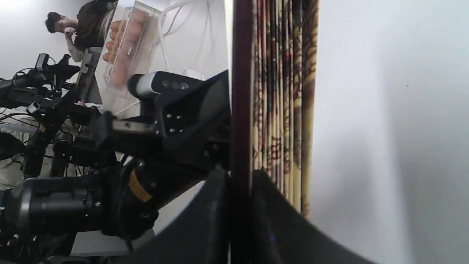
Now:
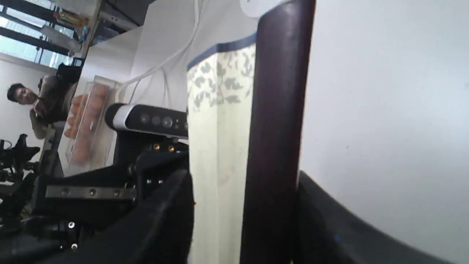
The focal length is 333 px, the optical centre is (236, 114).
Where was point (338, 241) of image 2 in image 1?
on the gripper
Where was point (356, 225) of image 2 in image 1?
on the gripper
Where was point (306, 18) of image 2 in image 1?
moved
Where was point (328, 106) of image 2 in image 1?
[390, 40]
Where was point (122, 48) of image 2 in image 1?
out of view
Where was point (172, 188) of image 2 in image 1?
on the gripper
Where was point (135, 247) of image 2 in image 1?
on the gripper
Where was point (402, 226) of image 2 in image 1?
[456, 167]
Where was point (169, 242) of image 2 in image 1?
on the gripper
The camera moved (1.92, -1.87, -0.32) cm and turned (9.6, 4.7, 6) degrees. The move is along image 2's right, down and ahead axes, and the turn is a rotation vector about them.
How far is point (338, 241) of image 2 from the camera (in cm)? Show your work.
In image 1: it moves with the camera, so can't triangulate
Estimated depth ≈ 7.0 cm
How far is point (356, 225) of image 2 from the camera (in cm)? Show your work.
In image 1: it moves with the camera, so can't triangulate
Estimated depth ≈ 7.8 cm
